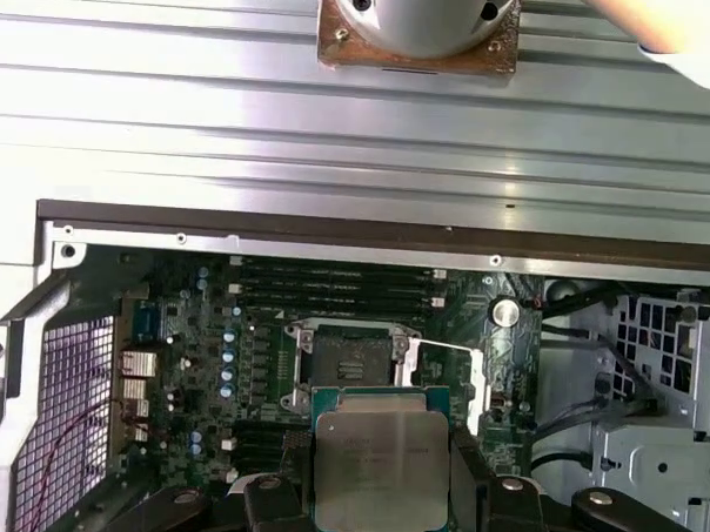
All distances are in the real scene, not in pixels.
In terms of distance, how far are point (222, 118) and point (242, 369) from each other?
19.9 centimetres

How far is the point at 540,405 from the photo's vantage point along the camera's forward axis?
1.214 feet

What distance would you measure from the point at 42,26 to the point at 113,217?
0.28 m

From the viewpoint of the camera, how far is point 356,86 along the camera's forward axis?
37.5 centimetres

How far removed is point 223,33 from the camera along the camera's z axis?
14.66 inches

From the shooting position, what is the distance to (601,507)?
103mm

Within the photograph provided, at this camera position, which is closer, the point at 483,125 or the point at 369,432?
the point at 369,432

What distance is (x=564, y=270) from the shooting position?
0.20m

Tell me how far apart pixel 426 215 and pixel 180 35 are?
0.805ft

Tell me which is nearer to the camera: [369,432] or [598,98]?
[369,432]

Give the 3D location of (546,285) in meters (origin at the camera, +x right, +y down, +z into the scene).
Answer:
(0.153, 0.016, 0.374)

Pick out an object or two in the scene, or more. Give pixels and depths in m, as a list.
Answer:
- motherboard (202, 366): 0.352 m

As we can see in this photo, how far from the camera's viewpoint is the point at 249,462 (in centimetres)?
34.8

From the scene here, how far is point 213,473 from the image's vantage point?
1.156 ft

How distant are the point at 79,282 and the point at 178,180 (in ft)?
0.54

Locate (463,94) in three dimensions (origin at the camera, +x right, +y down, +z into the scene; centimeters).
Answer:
(8.8, -13.9, 37.6)

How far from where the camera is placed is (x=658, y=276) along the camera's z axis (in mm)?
205

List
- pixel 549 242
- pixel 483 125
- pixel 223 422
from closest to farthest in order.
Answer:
1. pixel 549 242
2. pixel 223 422
3. pixel 483 125
